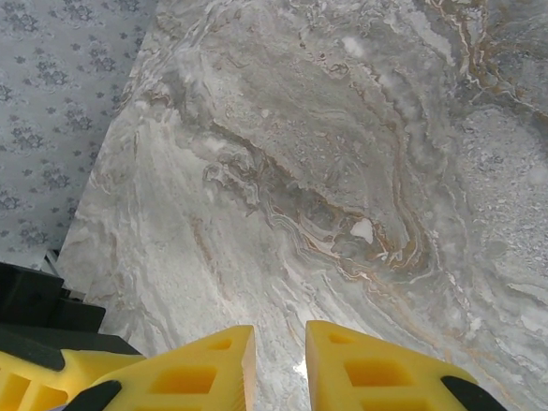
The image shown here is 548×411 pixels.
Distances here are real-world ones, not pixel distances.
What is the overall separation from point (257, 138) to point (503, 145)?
23.8 centimetres

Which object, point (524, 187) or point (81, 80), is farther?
point (81, 80)

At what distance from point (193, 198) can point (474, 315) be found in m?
0.325

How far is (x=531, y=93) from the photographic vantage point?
9.74 inches

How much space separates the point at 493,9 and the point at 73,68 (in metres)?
0.627

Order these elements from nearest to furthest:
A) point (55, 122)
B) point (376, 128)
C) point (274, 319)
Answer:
point (376, 128) → point (274, 319) → point (55, 122)

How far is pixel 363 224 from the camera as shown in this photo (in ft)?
1.003

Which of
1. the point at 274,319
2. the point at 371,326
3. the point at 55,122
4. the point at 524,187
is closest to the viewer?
the point at 524,187

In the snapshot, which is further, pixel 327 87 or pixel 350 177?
pixel 327 87

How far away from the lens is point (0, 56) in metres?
0.552

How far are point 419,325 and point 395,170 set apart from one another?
4.73 inches

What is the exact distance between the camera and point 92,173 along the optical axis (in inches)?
25.45

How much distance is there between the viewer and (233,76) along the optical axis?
45.3 cm

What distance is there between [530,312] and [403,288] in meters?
0.080

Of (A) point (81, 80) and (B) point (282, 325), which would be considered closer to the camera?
(B) point (282, 325)

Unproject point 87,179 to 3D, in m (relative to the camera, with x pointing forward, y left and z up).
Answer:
(0.705, 0.361, 0.051)

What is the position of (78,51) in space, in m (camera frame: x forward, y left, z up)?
(0.620, 0.336, 0.265)

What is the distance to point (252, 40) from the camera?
1.462 feet

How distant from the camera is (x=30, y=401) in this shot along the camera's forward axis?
0.110m

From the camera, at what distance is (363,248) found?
301 millimetres

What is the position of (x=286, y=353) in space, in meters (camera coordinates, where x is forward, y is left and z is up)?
(0.327, -0.011, -0.132)

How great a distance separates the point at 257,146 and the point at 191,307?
0.196 meters

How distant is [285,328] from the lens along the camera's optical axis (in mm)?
334
